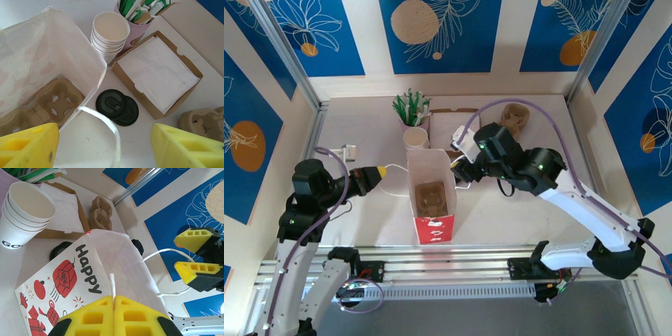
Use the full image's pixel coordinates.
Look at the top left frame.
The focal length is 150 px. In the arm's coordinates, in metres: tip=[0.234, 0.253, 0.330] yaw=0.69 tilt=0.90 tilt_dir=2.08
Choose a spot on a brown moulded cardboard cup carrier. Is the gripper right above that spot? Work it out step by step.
Brown moulded cardboard cup carrier: pixel (49, 106)
Going straight down, the gripper lands at: (77, 139)
Error right in the picture ~ -0.079 m
Error up in the picture ~ 0.081 m
Picture right, in the arm's axes = (cos(yaw), sin(yaw)) = (cos(0.69), sin(0.69)) = (0.771, 0.637)
Picture up, in the arm's axes = (-sin(yaw), cos(yaw)) = (-0.637, 0.771)
Move = error right * picture right + error up * picture up = -0.079 * (0.771, 0.637) + 0.081 * (-0.637, 0.771) = (-0.113, 0.012) m
Goal = tip + move = (0.234, 0.253) + (-0.113, 0.012) = (0.121, 0.265) m
Distance to move = sqrt((-0.113)**2 + 0.012**2) = 0.114 m
Lined up (within 0.02 m)? 0.114 >= 0.02, so no
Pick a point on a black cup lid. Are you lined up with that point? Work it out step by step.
Black cup lid: pixel (112, 102)
Going straight down, the gripper lands at: (77, 139)
Error right in the picture ~ 0.087 m
Error up in the picture ~ 0.096 m
Picture right, in the arm's axes = (cos(yaw), sin(yaw)) = (cos(0.69), sin(0.69)) = (0.771, 0.637)
Picture up, in the arm's axes = (-sin(yaw), cos(yaw)) = (-0.637, 0.771)
Move = error right * picture right + error up * picture up = 0.087 * (0.771, 0.637) + 0.096 * (-0.637, 0.771) = (0.006, 0.129) m
Goal = tip + move = (0.234, 0.253) + (0.006, 0.129) = (0.240, 0.382) m
Distance to move = sqrt(0.006**2 + 0.129**2) = 0.129 m
Lined up (within 0.02 m)? 0.129 >= 0.02, so no
